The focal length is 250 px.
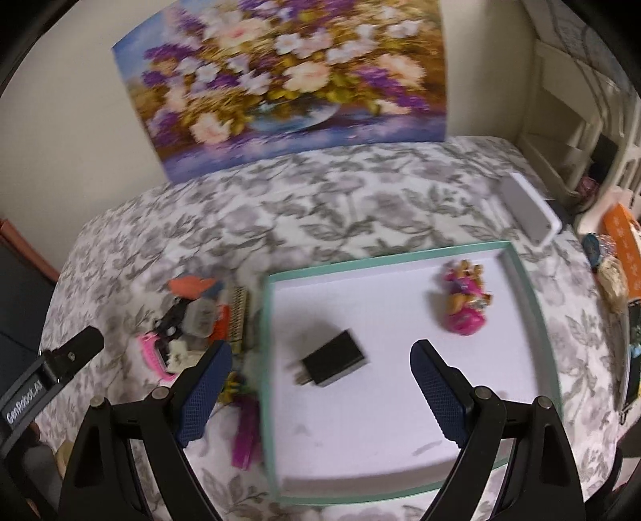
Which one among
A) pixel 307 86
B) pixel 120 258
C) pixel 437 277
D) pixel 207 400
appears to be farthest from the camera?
pixel 120 258

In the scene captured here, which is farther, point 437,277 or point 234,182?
point 234,182

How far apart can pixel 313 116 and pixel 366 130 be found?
0.320ft

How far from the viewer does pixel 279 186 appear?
14.89 inches

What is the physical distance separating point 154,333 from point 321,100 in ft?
1.41

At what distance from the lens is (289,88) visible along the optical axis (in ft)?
1.06

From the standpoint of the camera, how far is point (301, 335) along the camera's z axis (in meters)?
0.25

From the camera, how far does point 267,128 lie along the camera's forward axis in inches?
15.11

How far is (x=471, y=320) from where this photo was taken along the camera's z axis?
190 mm

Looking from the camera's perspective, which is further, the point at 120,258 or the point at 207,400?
the point at 120,258

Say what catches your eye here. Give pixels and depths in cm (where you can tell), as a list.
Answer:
- flower painting (289,80): 31.2 cm
- black charger plug (335,358): 19.6 cm
- orange box (625,237)

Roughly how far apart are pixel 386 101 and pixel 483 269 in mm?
315

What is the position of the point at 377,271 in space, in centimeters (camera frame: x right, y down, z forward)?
(6.4, -0.4, 26.5)

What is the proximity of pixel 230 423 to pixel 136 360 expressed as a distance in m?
0.18

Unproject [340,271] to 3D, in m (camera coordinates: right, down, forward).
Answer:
(0.023, -0.004, 0.261)

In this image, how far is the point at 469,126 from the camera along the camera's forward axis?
0.40m

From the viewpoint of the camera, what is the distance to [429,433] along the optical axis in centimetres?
17.7

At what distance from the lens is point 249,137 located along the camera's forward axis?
0.40 metres
